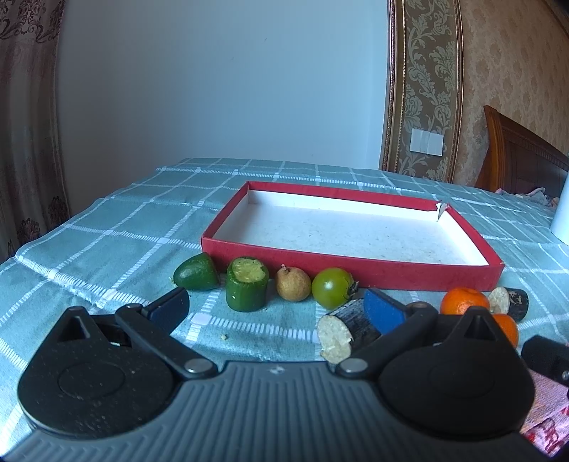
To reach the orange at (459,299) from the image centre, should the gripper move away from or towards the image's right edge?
Towards
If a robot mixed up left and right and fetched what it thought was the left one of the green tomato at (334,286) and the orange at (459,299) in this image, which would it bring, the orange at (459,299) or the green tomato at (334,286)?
The orange
